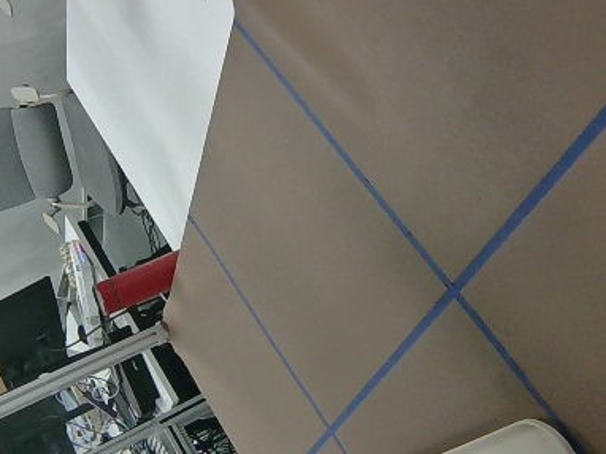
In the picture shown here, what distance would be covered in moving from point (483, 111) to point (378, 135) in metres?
0.14

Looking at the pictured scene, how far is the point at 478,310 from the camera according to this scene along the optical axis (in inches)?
27.21

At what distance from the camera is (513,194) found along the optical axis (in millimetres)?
607

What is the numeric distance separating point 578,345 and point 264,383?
635 mm

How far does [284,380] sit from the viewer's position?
1.09 metres

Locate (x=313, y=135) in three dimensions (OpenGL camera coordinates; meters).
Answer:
(0.011, 0.100, -0.805)

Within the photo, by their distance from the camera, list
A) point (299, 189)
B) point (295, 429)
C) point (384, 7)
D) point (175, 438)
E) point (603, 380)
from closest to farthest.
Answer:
point (603, 380)
point (384, 7)
point (299, 189)
point (295, 429)
point (175, 438)

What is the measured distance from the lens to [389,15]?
0.64m

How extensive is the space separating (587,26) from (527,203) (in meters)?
0.15

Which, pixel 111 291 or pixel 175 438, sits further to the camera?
pixel 175 438

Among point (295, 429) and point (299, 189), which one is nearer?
point (299, 189)

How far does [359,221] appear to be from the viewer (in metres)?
0.79

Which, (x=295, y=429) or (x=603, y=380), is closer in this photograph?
(x=603, y=380)

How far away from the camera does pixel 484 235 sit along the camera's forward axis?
2.131 ft

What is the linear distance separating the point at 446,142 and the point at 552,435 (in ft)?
0.90

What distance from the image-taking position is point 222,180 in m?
1.03

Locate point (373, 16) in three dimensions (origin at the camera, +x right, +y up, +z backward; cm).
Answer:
(6.2, 18.7, -66.1)

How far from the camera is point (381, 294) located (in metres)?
0.81

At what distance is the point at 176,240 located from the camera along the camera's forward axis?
1.54 meters

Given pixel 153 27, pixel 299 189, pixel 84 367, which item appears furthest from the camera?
pixel 84 367

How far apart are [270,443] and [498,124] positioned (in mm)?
808

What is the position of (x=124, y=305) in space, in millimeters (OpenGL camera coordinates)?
(-335, -148, -1357)

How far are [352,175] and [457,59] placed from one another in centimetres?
20.1
